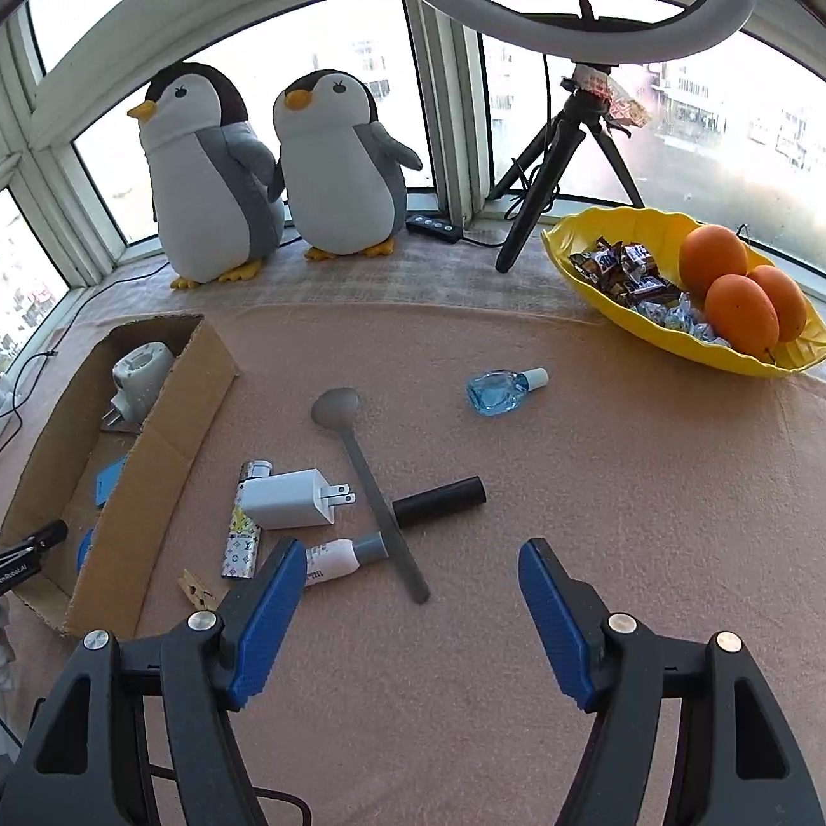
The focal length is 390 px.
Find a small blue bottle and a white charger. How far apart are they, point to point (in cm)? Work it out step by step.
Small blue bottle: pixel (499, 391), depth ≈ 24.7 cm
White charger: pixel (301, 497), depth ≈ 20.5 cm
Difference in the image plane ≈ 13.1 cm
Depth difference = 24.7 − 20.5 = 4.2 cm
Straight-line distance = √(difference in the image plane² + depth difference²) = √(13.1² + 4.2²) = 13.8 cm
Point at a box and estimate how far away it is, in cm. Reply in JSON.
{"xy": [79, 405], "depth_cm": 28.4}
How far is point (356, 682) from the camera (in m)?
0.180
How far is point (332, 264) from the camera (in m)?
0.391
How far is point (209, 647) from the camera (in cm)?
6.5
